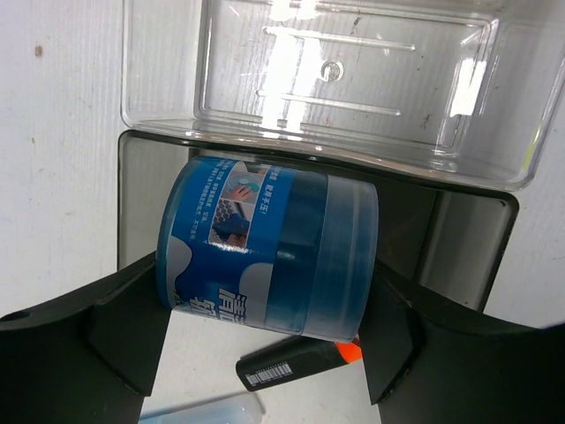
| line length the spot at [551, 87] to the spot at [246, 253] (centimetres) | 17.5 |
| distance between the spot at [139, 45] and the spot at [324, 183] (centimetres) | 15.2 |
| depth of the spot at [259, 20] (centimetres) | 18.3 |
| measured depth of the spot at [534, 216] (centimetres) | 18.5 |
| lens-to-spot at [551, 87] distance (centimetres) | 16.9 |
